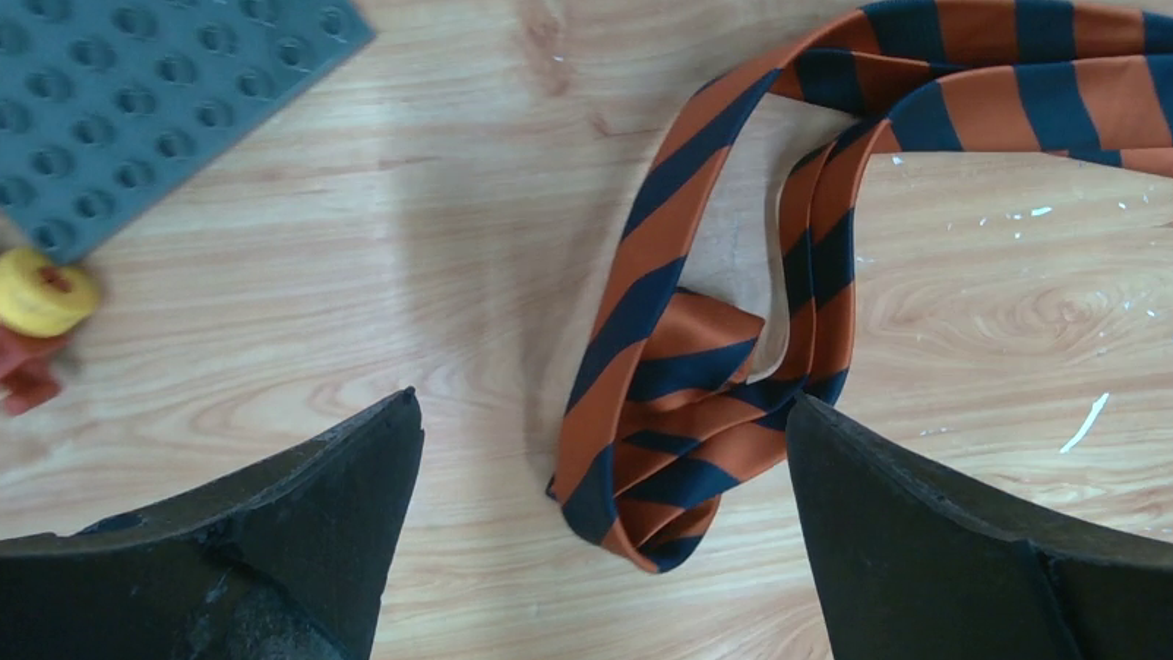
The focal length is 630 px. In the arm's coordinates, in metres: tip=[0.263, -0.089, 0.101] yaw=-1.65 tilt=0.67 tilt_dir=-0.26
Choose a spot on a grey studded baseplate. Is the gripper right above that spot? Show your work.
Grey studded baseplate: at (139, 65)
Spot straight below the gripper: (568, 319)
Error right in the image ~ -0.132 m
Error up in the image ~ 0.085 m
Image right, in the arm's axes = (cos(yaw), sin(yaw)) = (cos(-1.65), sin(-1.65)) = (-0.079, -0.997)
Image up, in the arm's axes = (-sin(yaw), cos(yaw)) = (0.997, -0.079)
Move = error right * image right + error up * image up = -0.132 * (-0.079, -0.997) + 0.085 * (0.997, -0.079) = (0.095, 0.125) m
Target = tip + move = (0.263, -0.089) + (0.095, 0.125) = (0.358, 0.036) m
Length of the move = sqrt(0.095**2 + 0.125**2) = 0.157 m
Lined up (within 0.02 m)? 0.157 >= 0.02, so no
